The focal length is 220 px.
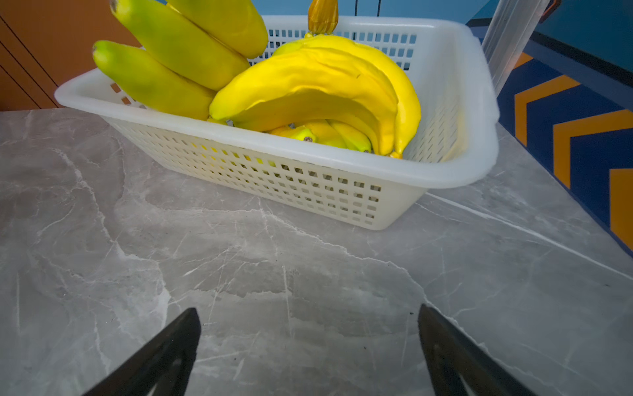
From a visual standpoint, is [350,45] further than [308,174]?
Yes

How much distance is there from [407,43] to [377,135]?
0.523 ft

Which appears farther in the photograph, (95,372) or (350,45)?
(350,45)

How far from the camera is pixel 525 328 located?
0.154 m

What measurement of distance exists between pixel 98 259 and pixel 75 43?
39.9cm

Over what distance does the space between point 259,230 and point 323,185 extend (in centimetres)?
9.1

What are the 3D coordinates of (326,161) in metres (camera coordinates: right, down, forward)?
(0.009, -0.016, 0.120)

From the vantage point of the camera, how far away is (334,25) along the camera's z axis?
27.1 cm

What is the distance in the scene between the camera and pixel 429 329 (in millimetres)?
87

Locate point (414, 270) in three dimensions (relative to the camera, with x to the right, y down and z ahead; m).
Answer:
(0.087, 0.059, 0.184)

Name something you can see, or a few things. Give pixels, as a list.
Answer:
- white basket (273, 160)

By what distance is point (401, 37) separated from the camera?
0.932 ft

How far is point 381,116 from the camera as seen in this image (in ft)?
0.635

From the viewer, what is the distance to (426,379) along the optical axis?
0.458 ft

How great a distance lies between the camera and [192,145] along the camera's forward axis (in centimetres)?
18.7

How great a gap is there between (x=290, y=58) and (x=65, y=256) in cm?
27.5

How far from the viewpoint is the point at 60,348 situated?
0.538 ft

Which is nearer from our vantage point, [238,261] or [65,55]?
[238,261]
